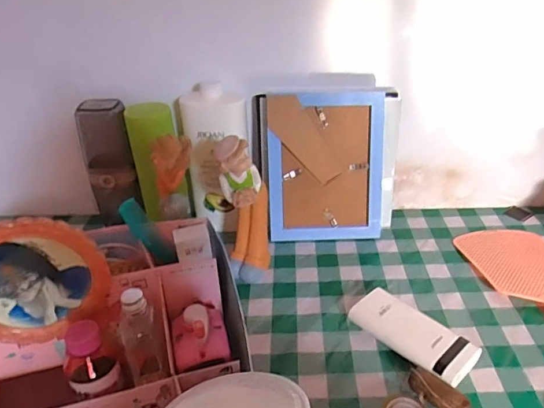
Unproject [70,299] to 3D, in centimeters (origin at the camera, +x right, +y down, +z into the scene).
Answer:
(-19.7, 9.4, 46.8)

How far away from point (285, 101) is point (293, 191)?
13.1 cm

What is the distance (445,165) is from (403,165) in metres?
0.066

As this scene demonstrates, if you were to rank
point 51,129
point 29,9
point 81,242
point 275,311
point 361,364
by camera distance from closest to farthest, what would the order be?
1. point 81,242
2. point 361,364
3. point 275,311
4. point 29,9
5. point 51,129

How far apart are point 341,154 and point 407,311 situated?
24.1cm

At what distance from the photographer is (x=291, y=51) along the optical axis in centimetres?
64.3

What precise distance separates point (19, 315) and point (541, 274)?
61.4 cm

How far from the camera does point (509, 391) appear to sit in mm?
451

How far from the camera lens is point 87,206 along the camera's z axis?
77.9 cm

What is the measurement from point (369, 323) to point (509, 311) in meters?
0.174

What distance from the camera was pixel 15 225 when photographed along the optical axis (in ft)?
1.394

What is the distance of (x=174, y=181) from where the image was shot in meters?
0.566

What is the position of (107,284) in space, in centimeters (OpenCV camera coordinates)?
(-16.3, 8.0, 47.1)

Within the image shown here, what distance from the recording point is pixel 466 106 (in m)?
0.663

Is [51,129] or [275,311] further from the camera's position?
[51,129]

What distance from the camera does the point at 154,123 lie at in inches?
25.05

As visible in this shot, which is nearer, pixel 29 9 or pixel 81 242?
pixel 81 242

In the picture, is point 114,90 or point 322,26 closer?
point 322,26

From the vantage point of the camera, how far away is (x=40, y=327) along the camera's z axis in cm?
47.1

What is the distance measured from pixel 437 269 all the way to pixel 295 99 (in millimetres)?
306

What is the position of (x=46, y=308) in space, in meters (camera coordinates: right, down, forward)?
(-0.218, 0.102, 0.463)

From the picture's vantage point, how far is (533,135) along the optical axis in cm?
67.9

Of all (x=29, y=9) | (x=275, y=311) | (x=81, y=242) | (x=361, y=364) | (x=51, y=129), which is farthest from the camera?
(x=51, y=129)
